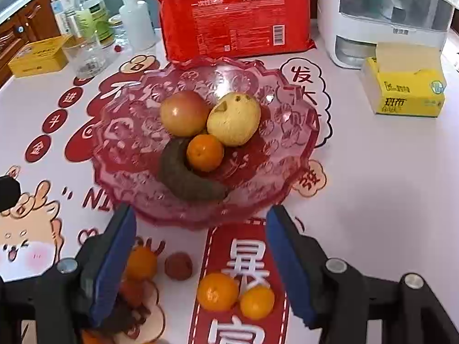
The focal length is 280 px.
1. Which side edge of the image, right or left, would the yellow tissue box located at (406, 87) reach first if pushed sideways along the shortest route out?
Right
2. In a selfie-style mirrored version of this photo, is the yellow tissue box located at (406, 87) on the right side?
No
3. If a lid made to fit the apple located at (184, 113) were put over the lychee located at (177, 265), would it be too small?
No
